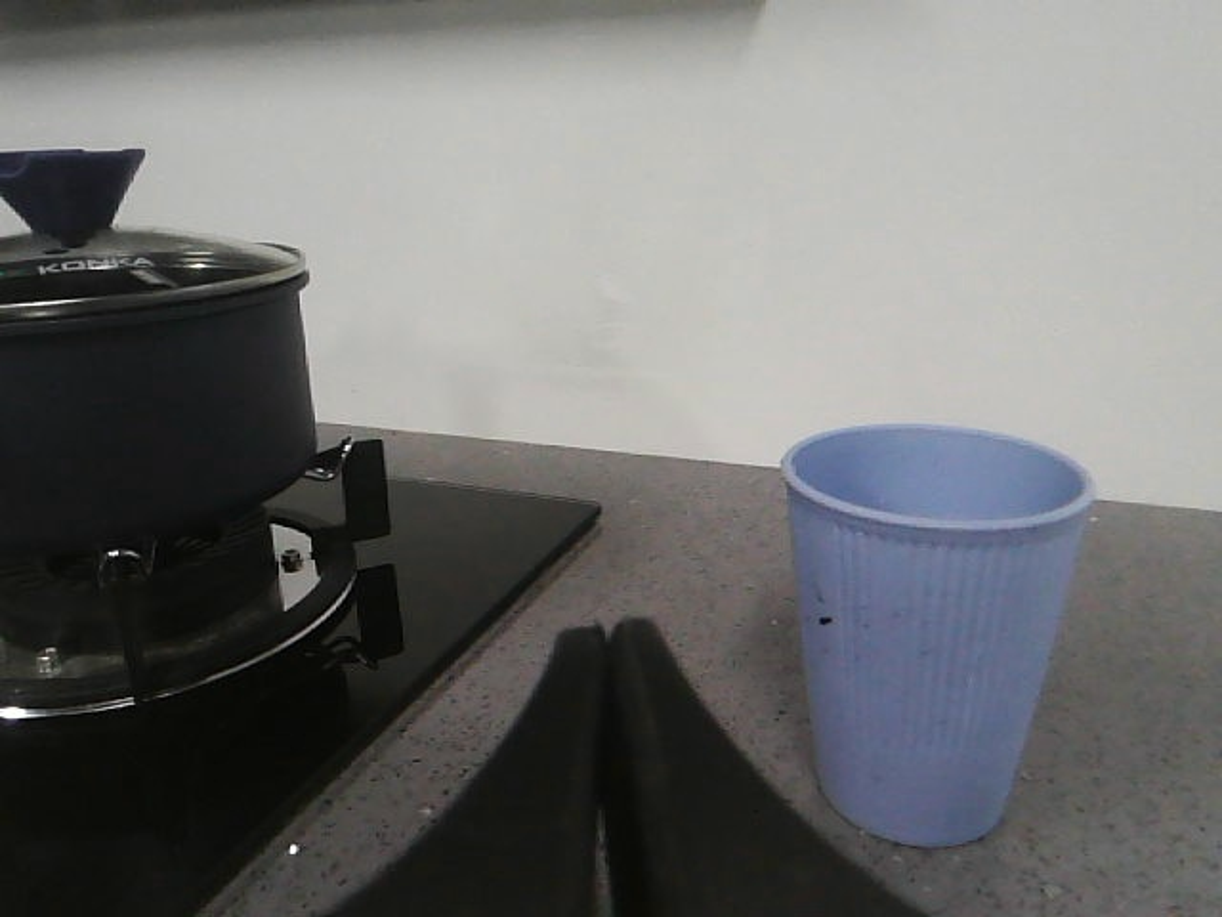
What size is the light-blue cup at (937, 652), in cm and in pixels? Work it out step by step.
Real span ≈ 12.3 cm
Edge pixels: (937, 426), (937, 845)
Span in pixels = 845 − 426 = 419 px
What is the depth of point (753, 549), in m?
0.474
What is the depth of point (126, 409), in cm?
32.2
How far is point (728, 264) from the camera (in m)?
0.560
